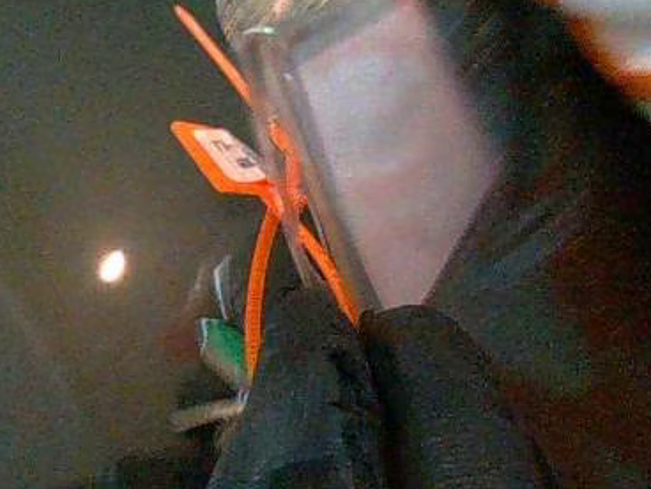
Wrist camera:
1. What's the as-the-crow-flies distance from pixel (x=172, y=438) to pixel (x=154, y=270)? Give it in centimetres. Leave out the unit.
4.0
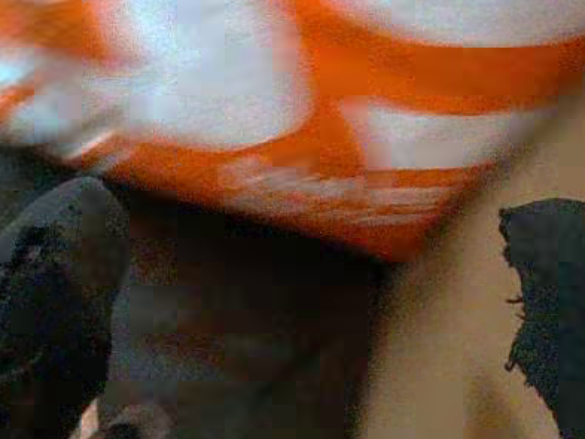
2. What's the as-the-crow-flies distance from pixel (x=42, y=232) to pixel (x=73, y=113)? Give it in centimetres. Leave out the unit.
20.6
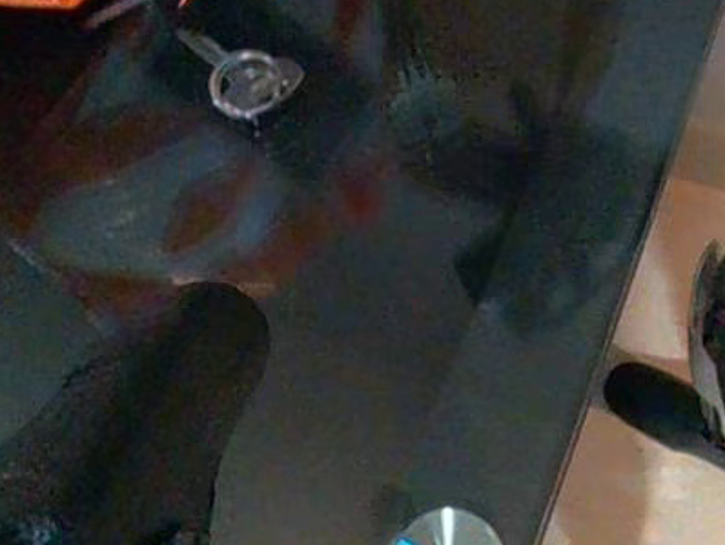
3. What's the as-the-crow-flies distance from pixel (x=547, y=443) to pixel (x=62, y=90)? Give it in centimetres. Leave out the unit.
20.0
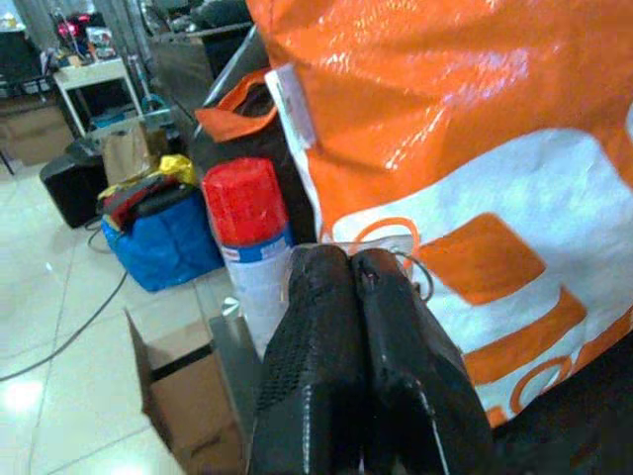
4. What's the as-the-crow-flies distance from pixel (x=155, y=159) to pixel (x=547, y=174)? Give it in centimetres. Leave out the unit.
138.2
